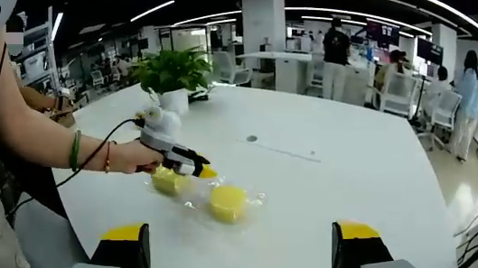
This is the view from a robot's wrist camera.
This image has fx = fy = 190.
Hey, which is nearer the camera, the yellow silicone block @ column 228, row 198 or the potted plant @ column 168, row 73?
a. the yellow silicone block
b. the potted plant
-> a
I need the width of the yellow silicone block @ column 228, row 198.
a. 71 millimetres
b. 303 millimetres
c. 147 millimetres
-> a
